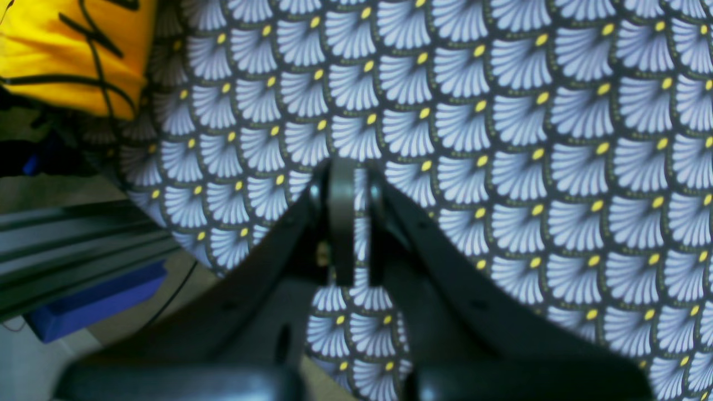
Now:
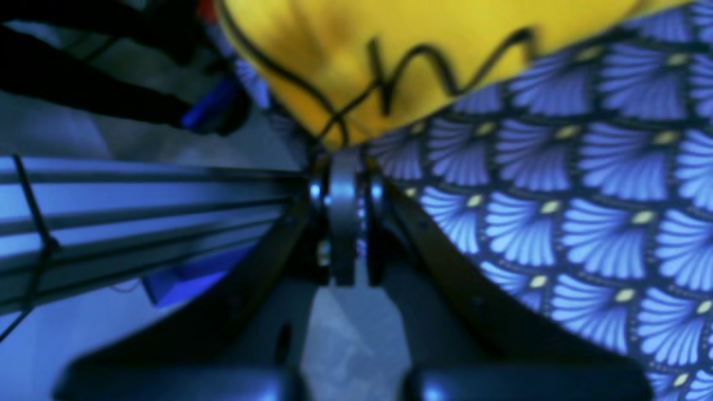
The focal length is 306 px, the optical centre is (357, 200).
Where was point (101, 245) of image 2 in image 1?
out of view
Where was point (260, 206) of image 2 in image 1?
[130, 232]
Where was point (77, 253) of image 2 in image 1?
out of view
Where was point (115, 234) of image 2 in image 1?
out of view
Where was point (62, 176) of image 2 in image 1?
out of view
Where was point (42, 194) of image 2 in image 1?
out of view
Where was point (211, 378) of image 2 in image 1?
on the gripper
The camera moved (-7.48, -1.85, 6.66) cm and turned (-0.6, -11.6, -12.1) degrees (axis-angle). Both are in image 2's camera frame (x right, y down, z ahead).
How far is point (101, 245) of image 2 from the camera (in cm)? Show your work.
Match in image 1: out of view, so can't triangulate
Estimated depth ≈ 16.2 cm
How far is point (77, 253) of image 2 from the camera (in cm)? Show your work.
Match in image 1: out of view, so can't triangulate
Estimated depth ≈ 15.5 cm
